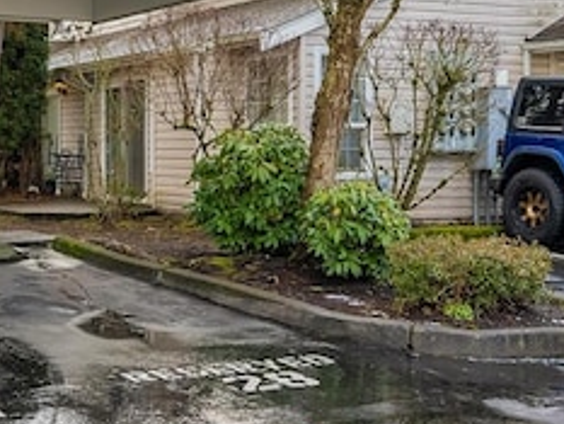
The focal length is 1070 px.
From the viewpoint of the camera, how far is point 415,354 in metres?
8.00

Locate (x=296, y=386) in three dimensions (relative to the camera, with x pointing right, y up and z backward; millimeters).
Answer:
(78, -1096, -6883)

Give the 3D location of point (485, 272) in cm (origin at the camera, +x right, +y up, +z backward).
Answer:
(149, -45, -844)

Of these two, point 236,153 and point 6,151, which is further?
point 6,151

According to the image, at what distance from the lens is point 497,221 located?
657 inches

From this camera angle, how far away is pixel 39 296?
32.8 ft

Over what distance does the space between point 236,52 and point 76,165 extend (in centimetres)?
630

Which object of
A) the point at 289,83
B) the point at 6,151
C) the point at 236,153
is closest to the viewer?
the point at 236,153

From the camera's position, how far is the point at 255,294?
951cm

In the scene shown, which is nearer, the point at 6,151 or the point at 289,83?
the point at 289,83

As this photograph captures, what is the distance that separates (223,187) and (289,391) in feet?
12.7

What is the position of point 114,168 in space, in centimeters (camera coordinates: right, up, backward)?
(-296, 77, -1885)

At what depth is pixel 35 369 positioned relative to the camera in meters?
7.04

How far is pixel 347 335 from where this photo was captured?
27.7ft

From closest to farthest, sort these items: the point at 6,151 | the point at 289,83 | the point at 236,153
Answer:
the point at 236,153, the point at 289,83, the point at 6,151

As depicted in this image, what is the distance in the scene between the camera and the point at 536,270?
860cm

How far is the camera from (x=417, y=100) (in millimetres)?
15958

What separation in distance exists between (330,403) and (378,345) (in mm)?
1763

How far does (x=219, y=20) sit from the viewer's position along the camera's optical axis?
1567cm

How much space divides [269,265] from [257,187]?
2.52ft

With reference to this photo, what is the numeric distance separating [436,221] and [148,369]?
384 inches

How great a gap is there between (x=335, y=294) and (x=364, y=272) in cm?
39

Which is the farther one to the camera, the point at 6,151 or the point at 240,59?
the point at 6,151
